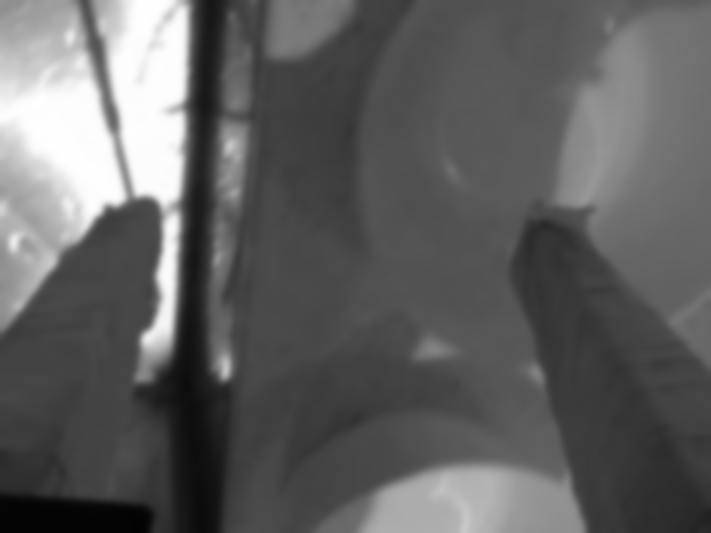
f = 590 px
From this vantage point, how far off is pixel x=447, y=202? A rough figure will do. Seen from the camera, pixel x=447, y=202 lies at a depth of 0.19 metres.
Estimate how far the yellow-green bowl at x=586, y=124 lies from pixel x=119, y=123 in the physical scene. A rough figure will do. The vector from pixel x=119, y=123 to the yellow-green bowl at x=586, y=124 has a length of 0.28 metres.
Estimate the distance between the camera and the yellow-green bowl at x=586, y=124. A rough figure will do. From the look of it, the yellow-green bowl at x=586, y=124 is 0.20 metres from the camera.
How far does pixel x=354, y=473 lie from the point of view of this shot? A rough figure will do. Seen from the camera, pixel x=354, y=473 lies at a depth of 0.21 metres.
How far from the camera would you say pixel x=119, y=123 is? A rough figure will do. The depth of pixel x=119, y=123 is 0.36 metres.
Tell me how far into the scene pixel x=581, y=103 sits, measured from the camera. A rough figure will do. Pixel x=581, y=103 has a depth from the camera of 0.20 metres.
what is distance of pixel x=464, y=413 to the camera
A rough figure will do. In this image, the depth of pixel x=464, y=413 is roughly 0.23 metres.
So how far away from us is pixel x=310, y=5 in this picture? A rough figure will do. The estimated depth of pixel x=310, y=5 from the camera is 0.17 metres.
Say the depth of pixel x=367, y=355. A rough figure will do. From where the picture was taken, pixel x=367, y=355 is about 0.22 metres away.
